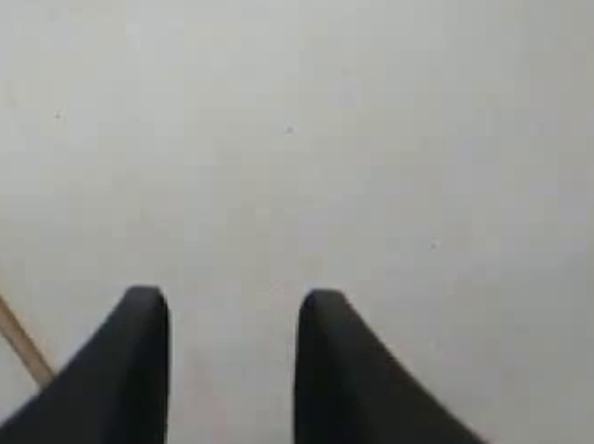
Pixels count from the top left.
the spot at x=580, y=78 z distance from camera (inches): 14
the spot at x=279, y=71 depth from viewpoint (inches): 13
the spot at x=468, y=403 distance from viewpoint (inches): 14
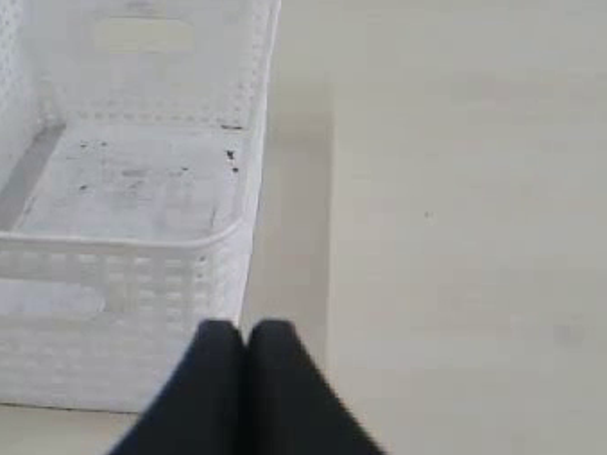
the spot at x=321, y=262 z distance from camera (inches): 16
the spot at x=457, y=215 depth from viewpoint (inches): 17
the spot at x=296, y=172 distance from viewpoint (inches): 18
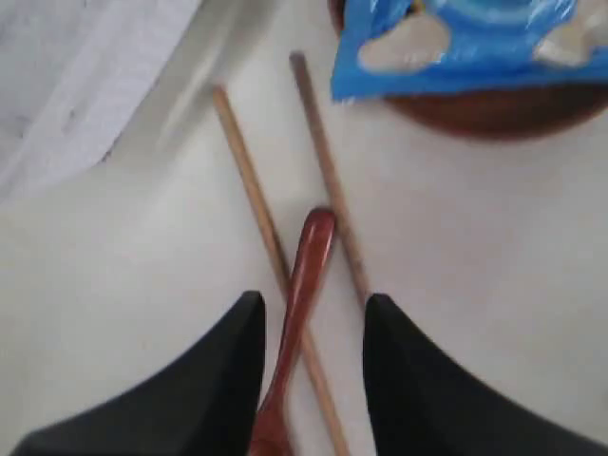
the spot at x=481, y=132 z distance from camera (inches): 9
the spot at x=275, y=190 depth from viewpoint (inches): 9
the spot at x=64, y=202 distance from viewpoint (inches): 10
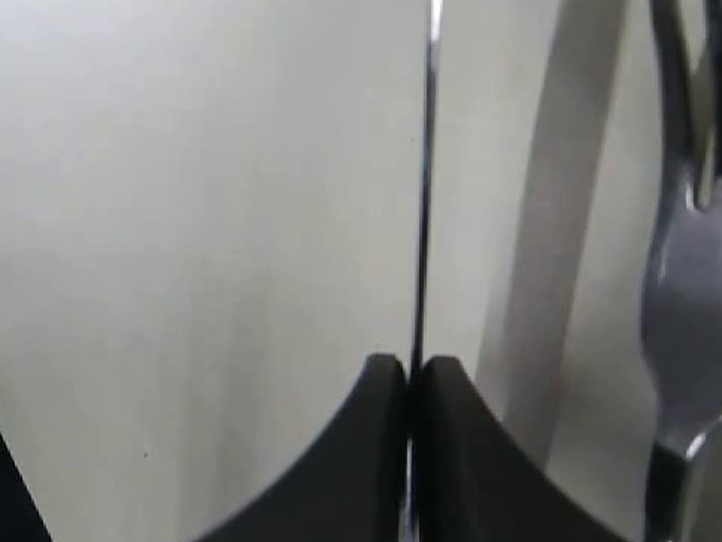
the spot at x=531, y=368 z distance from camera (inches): 5
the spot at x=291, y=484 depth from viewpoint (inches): 3
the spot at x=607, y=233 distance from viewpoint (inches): 4
